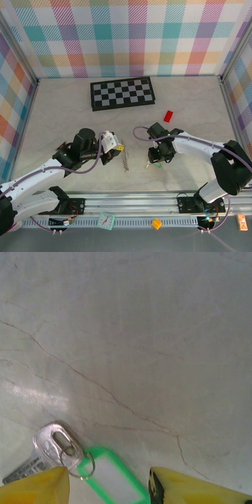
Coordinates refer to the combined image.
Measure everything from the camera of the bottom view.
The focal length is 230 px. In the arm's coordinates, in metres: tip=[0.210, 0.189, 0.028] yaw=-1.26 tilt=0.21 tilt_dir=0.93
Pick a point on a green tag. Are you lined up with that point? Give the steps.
Green tag: at (113, 482)
Where the gripper would land: (113, 455)
Error right in the picture ≈ 0.000 m
Error up in the picture ≈ -0.016 m
Picture right, in the arm's axes = (cos(yaw), sin(yaw)) = (cos(-1.26), sin(-1.26)) = (0.306, -0.952)
Picture up, in the arm's axes = (-sin(yaw), cos(yaw)) = (0.952, 0.306)
Move = error right * picture right + error up * picture up = 0.000 * (0.306, -0.952) + (-0.016) * (0.952, 0.306) = (-0.015, -0.005) m
Goal = tip + move = (0.210, 0.189) + (-0.015, -0.005) = (0.195, 0.184) m
Distance to move = sqrt((-0.015)^2 + (-0.005)^2) = 0.016 m
Lined up (within 0.02 m)? 0.016 < 0.02, so yes
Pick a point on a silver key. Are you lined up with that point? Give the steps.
Silver key: at (52, 447)
Where the gripper would land: (113, 455)
Error right in the picture ≈ -0.031 m
Error up in the picture ≈ 0.003 m
Picture right, in the arm's axes = (cos(yaw), sin(yaw)) = (cos(-1.26), sin(-1.26)) = (0.306, -0.952)
Picture up, in the arm's axes = (-sin(yaw), cos(yaw)) = (0.952, 0.306)
Move = error right * picture right + error up * picture up = -0.031 * (0.306, -0.952) + 0.003 * (0.952, 0.306) = (-0.007, 0.030) m
Goal = tip + move = (0.210, 0.189) + (-0.007, 0.030) = (0.203, 0.219) m
Distance to move = sqrt((-0.007)^2 + 0.030^2) = 0.031 m
Lined up (within 0.02 m)? 0.031 >= 0.02, so no
